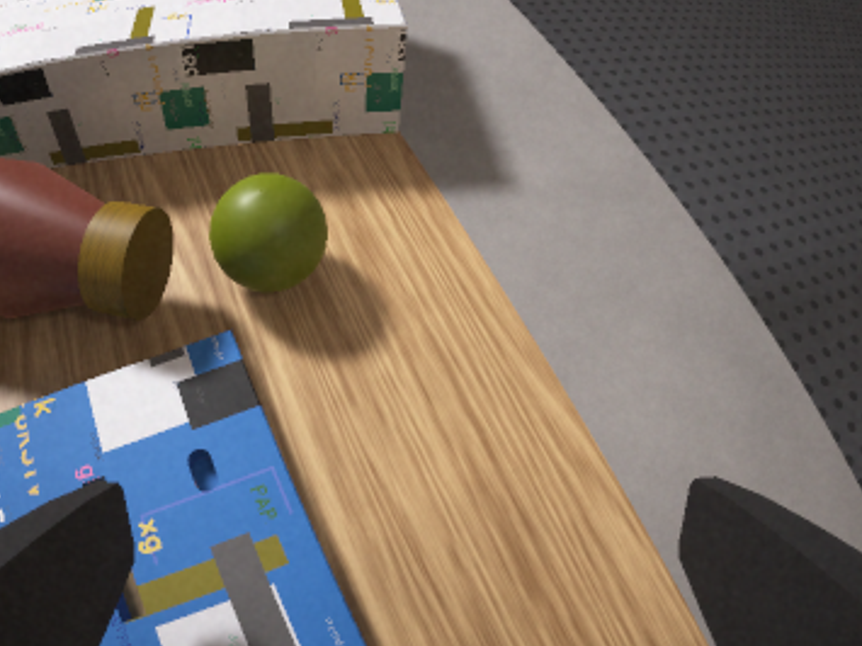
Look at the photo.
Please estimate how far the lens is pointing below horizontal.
roughly 55°

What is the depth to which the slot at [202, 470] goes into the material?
roughly 0.006 m

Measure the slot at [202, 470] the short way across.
roughly 0.006 m

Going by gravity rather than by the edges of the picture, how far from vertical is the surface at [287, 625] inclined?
roughly 90°

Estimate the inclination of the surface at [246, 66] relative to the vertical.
roughly 0°

